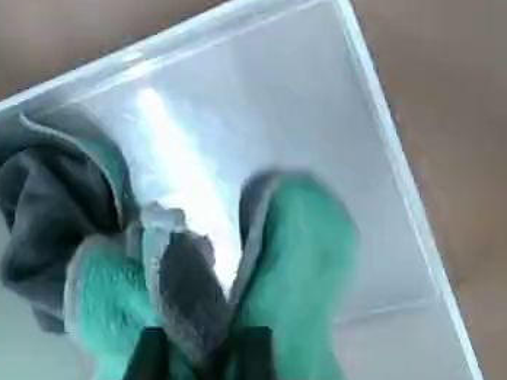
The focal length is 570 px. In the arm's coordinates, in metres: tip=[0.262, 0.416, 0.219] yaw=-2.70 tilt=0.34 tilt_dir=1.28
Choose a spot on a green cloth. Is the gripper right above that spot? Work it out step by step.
Green cloth: at (305, 242)
Going straight down, the gripper lands at: (210, 350)
Offset right in the image ~ 0.022 m
Offset up in the image ~ 0.025 m
Image right, in the arm's axes = (cos(yaw), sin(yaw)) = (cos(-2.70), sin(-2.70)) = (-0.904, -0.427)
Image up, in the arm's axes = (-sin(yaw), cos(yaw)) = (0.427, -0.904)
Move = offset right * image right + offset up * image up = 0.022 * (-0.904, -0.427) + 0.025 * (0.427, -0.904) = (-0.009, -0.032) m
Goal = tip + move = (0.262, 0.416) + (-0.009, -0.032) = (0.253, 0.384) m
Distance to move = sqrt((-0.009)**2 + (-0.032)**2) = 0.033 m
Lined up (within 0.02 m)? 0.033 >= 0.02, so no
